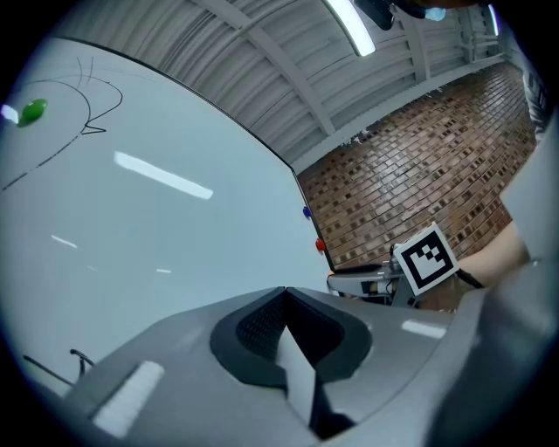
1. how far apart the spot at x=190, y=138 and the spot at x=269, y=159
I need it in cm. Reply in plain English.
The straight-line distance between the spot at x=190, y=138 and the spot at x=269, y=159 is 22.4 centimeters.
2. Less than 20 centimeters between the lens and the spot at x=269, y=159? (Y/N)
N
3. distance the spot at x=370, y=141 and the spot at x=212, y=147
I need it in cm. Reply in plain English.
The vector from the spot at x=370, y=141 to the spot at x=212, y=147 has a length of 136.1 centimeters.
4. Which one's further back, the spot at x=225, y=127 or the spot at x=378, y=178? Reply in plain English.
From the camera's viewpoint, the farther of the spot at x=225, y=127 and the spot at x=378, y=178 is the spot at x=378, y=178.
